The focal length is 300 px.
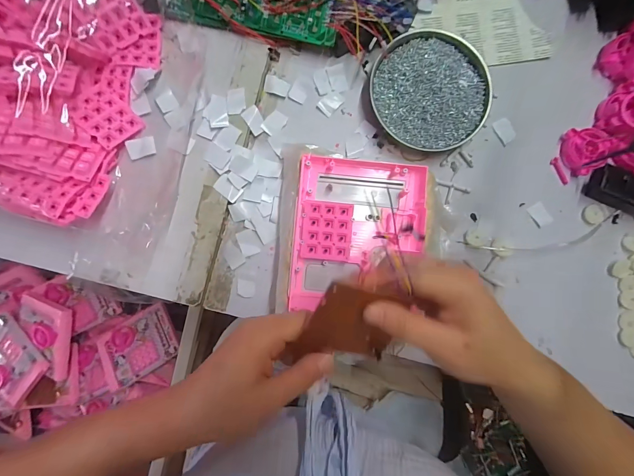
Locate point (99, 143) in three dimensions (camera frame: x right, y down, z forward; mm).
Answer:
(-225, -97, 308)

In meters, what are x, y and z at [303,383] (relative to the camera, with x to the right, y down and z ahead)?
(-0.010, 0.108, 0.223)

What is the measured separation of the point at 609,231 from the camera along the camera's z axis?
0.365 m

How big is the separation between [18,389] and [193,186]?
0.707 meters

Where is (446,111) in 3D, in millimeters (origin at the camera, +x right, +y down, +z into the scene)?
(148, -144, 342)

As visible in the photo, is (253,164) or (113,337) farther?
(113,337)

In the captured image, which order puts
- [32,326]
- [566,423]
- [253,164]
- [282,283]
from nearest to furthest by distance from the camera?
[566,423]
[282,283]
[253,164]
[32,326]

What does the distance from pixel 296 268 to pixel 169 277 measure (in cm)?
14.2

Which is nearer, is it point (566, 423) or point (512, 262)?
point (566, 423)

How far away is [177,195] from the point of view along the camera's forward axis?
13.17 inches

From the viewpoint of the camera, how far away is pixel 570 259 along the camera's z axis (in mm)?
353

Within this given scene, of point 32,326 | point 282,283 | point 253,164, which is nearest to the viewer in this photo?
point 282,283

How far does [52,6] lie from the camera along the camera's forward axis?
26.1cm

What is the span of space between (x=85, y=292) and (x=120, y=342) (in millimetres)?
134

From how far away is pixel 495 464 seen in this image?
0.627m

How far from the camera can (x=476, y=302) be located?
19.4 cm

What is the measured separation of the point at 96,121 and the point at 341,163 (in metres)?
0.259

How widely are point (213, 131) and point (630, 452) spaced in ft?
1.499

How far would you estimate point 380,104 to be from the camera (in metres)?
0.346

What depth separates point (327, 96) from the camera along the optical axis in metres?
0.353

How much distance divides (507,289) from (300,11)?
0.396 meters

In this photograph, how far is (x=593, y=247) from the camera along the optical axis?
1.179 feet

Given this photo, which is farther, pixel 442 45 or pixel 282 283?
pixel 442 45
